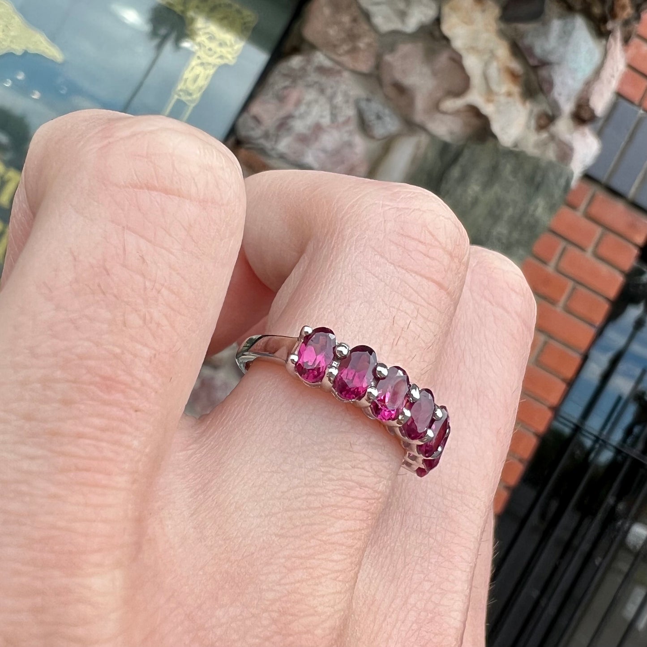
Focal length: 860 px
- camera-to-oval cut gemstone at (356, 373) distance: 7.2 cm
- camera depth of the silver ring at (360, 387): 7.3 cm
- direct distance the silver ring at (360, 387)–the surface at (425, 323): 0.9 cm
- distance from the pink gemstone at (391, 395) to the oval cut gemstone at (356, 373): 0.4 cm
